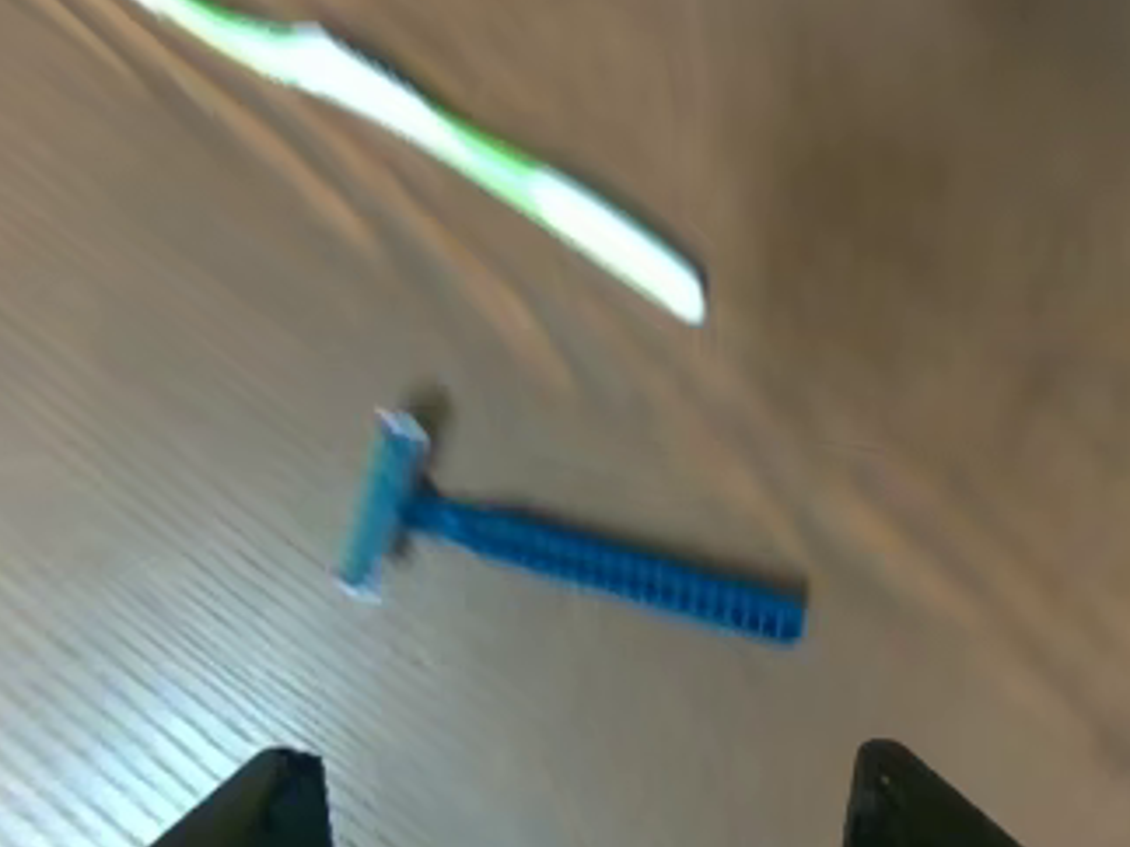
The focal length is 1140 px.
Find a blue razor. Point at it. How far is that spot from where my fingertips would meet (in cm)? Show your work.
Where the fingertips would meet: at (547, 803), depth ≈ 9.5 cm
Blue razor: at (568, 554), depth ≈ 28.8 cm
Forward = object depth - fingertip depth = 28.8 - 9.5 = 19.3 cm
Right of the fingertips ≈ 0.3 cm
Down from the fingertips ≈ 0.5 cm
Distance = √(forward² + right² + down²) = √(19.3² + 0.3² + 0.5²) = 19.3 cm
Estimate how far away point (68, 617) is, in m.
0.29
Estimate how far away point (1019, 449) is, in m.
0.29
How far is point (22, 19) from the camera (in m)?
0.29
